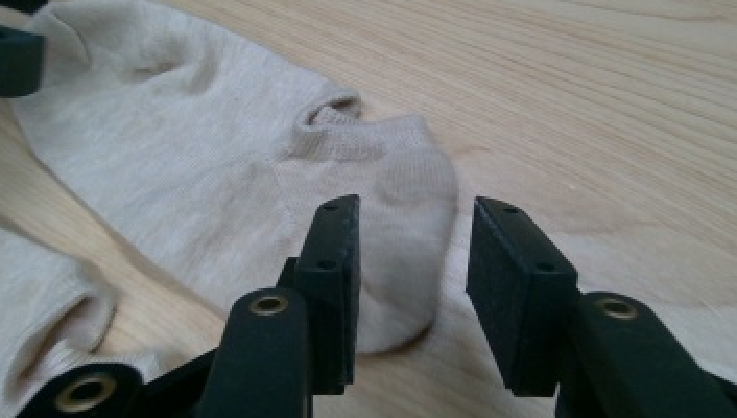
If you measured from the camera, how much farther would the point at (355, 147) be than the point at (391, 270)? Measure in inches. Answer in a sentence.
How much farther the point at (355, 147) is than the point at (391, 270) from the camera: 1.3 inches.
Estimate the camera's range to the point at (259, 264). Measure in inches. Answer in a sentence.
Relative to the camera, the point at (259, 264) sits at a depth of 4.7 inches.
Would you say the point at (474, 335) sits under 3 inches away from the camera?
No.
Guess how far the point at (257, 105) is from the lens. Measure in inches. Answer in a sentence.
The z-distance from the camera to the point at (257, 105) is 6.5 inches.
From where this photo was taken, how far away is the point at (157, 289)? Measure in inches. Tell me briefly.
The depth of the point at (157, 289) is 5.3 inches.
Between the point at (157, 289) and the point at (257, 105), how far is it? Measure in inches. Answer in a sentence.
The Euclidean distance from the point at (257, 105) to the point at (157, 289) measures 2.8 inches.
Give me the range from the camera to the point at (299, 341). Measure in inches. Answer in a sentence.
The distance between the lens and the point at (299, 341) is 2.4 inches.
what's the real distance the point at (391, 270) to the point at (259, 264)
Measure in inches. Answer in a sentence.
The segment joining the point at (391, 270) and the point at (259, 264) has a length of 1.4 inches.
